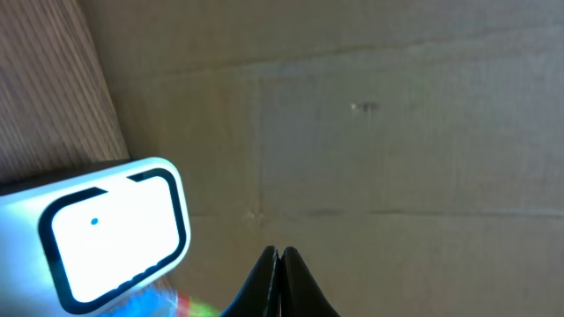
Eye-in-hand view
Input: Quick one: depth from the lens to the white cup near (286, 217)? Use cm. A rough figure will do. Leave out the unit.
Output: no white cup visible
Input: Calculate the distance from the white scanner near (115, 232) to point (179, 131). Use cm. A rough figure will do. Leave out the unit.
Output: 12
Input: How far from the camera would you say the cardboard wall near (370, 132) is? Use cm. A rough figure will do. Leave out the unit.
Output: 23
